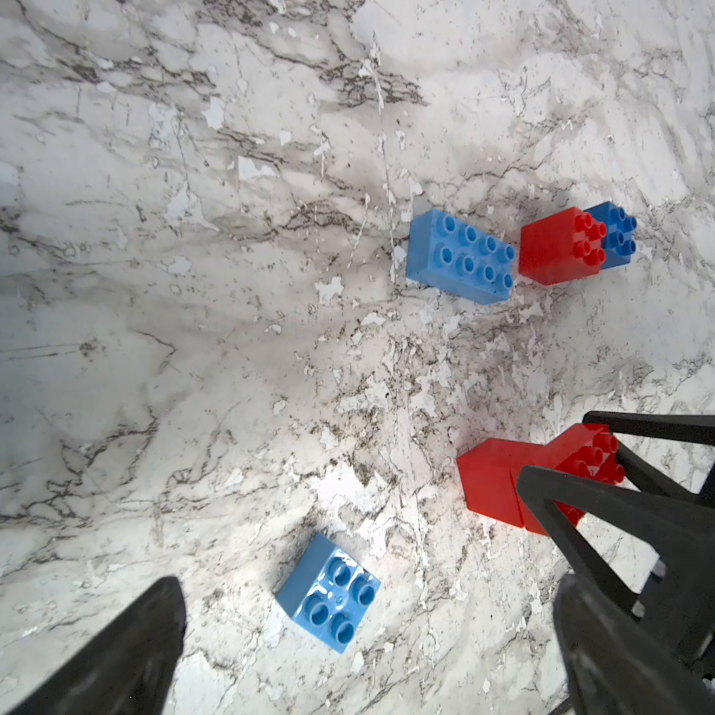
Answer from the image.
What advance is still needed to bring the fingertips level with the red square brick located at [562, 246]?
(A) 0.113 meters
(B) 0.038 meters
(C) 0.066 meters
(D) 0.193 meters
(D) 0.193 meters
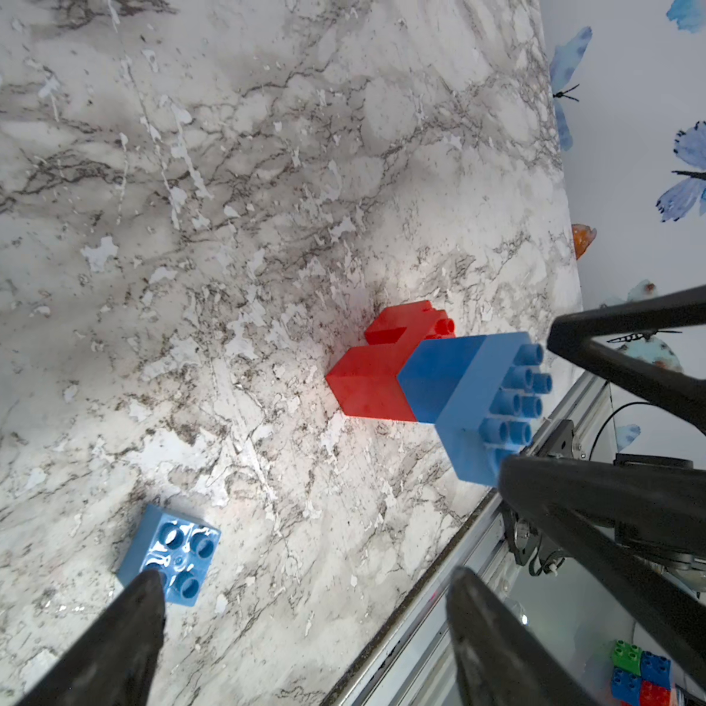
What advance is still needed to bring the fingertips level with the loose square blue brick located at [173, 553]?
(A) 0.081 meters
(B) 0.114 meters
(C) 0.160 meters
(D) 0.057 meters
(D) 0.057 meters
